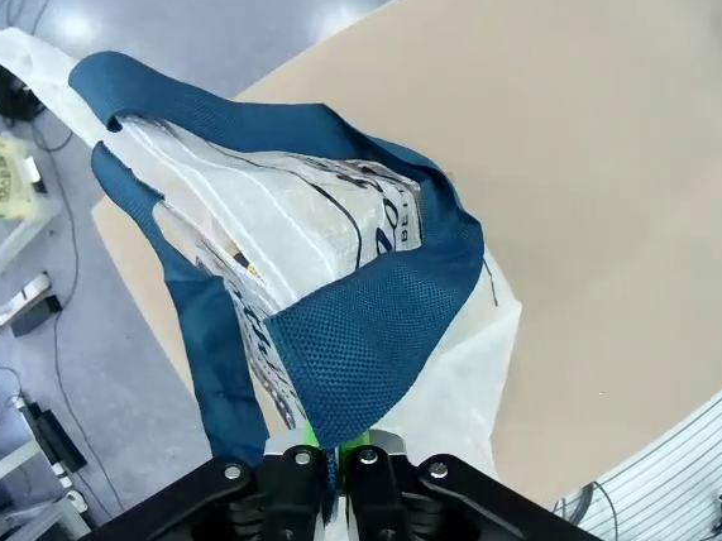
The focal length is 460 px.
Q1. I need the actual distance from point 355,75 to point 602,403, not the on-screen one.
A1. They're about 17.6 inches apart.

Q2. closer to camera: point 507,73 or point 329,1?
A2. Point 507,73 is closer to the camera.

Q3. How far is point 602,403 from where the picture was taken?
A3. Somewhere near 18.0 inches.

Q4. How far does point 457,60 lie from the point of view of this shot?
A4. About 16.5 inches from the camera.

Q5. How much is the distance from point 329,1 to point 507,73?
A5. Around 36.0 inches.

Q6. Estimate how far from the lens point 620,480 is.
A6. I'd say 23.6 inches.

